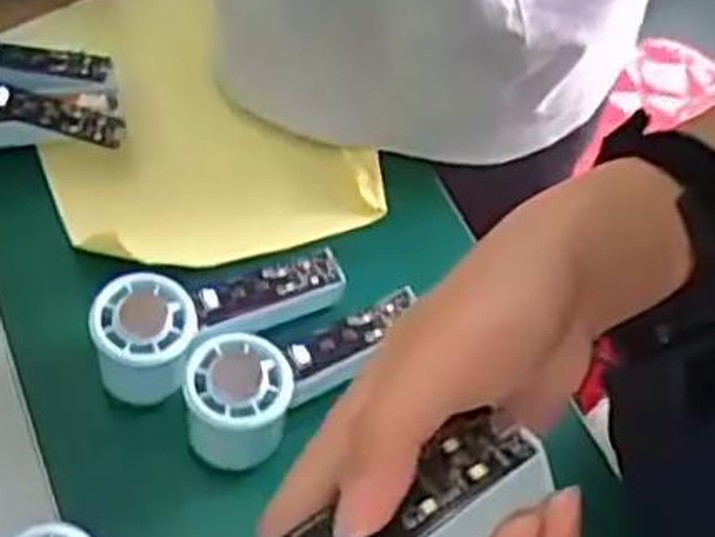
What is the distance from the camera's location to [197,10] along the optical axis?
81.2 centimetres

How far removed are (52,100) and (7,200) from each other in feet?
0.279

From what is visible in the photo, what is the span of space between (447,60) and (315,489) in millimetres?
378

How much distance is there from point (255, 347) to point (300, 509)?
263 millimetres

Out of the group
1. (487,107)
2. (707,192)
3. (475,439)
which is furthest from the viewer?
(487,107)

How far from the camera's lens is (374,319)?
58.9 cm

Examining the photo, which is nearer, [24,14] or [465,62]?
[465,62]

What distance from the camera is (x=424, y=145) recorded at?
2.207 feet

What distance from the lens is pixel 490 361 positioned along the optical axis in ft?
0.912

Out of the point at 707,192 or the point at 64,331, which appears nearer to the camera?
the point at 707,192

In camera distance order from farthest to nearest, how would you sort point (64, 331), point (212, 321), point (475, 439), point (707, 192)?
point (64, 331) > point (212, 321) > point (707, 192) > point (475, 439)

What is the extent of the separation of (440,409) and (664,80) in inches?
37.64

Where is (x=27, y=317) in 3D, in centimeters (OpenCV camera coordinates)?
(-23.8, 3.6, 71.2)

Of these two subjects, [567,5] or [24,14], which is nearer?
[567,5]

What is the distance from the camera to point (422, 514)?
0.271m

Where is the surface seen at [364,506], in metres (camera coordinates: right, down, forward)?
(0.001, 0.061, 0.262)

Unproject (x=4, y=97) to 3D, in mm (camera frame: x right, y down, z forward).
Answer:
(-222, -108, 618)

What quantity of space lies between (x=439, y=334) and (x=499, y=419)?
3.2cm

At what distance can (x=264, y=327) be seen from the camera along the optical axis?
0.595m

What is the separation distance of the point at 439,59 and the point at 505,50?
38 mm

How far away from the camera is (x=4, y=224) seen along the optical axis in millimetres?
684

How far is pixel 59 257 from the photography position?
28.17 inches

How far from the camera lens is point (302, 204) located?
68.2cm
